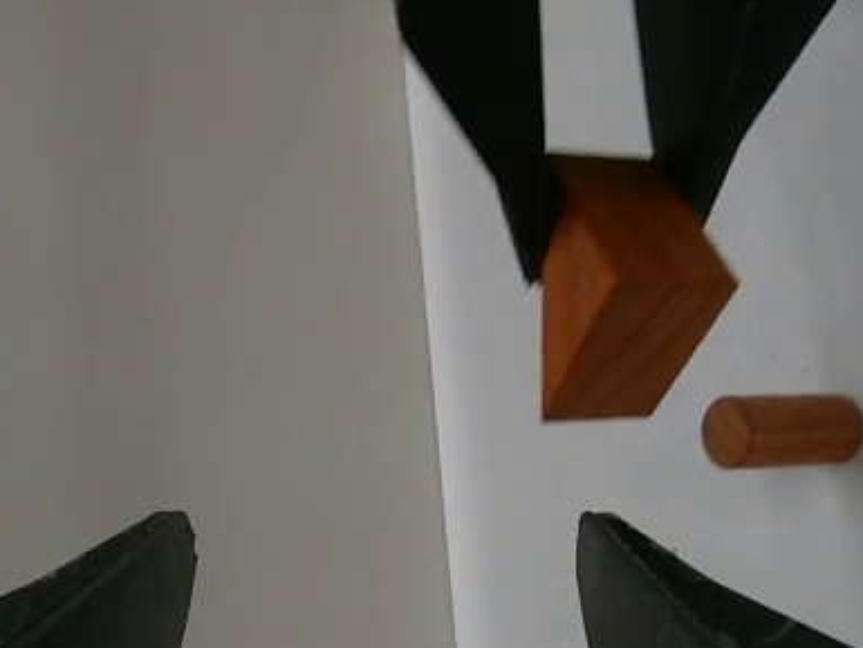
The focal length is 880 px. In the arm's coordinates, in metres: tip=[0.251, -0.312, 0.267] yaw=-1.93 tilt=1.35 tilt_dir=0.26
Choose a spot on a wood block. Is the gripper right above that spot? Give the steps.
Wood block: pixel (637, 279)
Where the gripper would land: right of the image
Offset right in the image ~ 0.003 m
Offset up in the image ~ 0.047 m
Image right, in the arm's axes = (cos(yaw), sin(yaw)) = (cos(-1.93), sin(-1.93)) = (-0.352, -0.936)
Image up, in the arm's axes = (-sin(yaw), cos(yaw)) = (0.936, -0.352)
Move = offset right * image right + offset up * image up = 0.003 * (-0.352, -0.936) + 0.047 * (0.936, -0.352) = (0.043, -0.019) m
Goal = tip + move = (0.251, -0.312) + (0.043, -0.019) = (0.294, -0.331) m
Length of the move = sqrt(0.043**2 + (-0.019)**2) = 0.047 m
Lined up (within 0.02 m)? 0.047 >= 0.02, so no
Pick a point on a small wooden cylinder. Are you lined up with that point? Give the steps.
Small wooden cylinder: pixel (752, 431)
Where the gripper would land: right of the image
Offset right in the image ~ -0.119 m
Offset up in the image ~ 0.023 m
Image right, in the arm's axes = (cos(yaw), sin(yaw)) = (cos(-1.93), sin(-1.93)) = (-0.352, -0.936)
Image up, in the arm's axes = (-sin(yaw), cos(yaw)) = (0.936, -0.352)
Move = offset right * image right + offset up * image up = -0.119 * (-0.352, -0.936) + 0.023 * (0.936, -0.352) = (0.063, 0.103) m
Goal = tip + move = (0.251, -0.312) + (0.063, 0.103) = (0.314, -0.209) m
Length of the move = sqrt(0.063**2 + 0.103**2) = 0.121 m
Lined up (within 0.02 m)? 0.121 >= 0.02, so no
